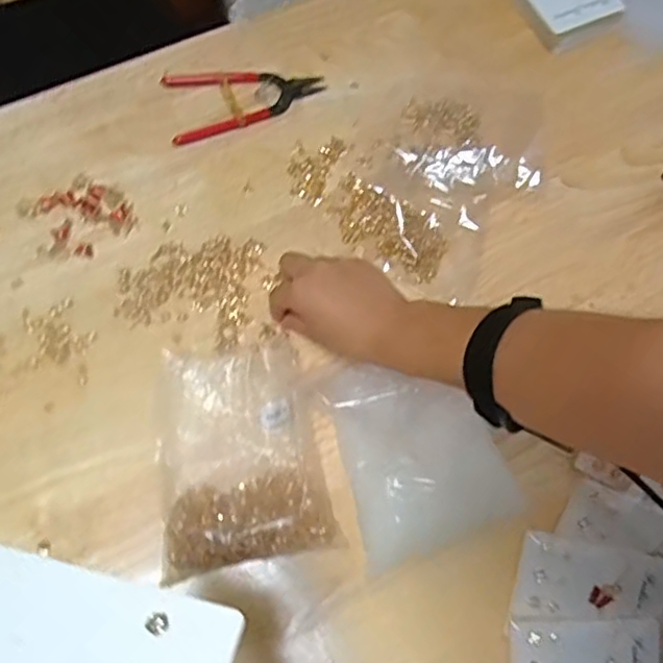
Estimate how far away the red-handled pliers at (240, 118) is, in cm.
65.6
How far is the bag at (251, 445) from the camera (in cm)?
52.9
